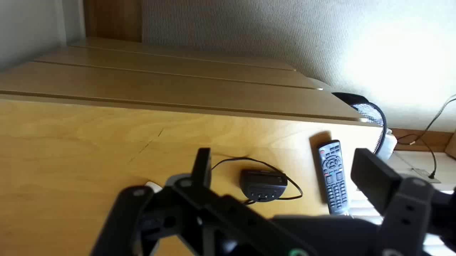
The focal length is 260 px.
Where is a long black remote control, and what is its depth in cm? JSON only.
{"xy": [330, 153], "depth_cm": 54.5}
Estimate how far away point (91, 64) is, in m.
0.722
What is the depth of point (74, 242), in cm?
58.9
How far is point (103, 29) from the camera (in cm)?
111.9
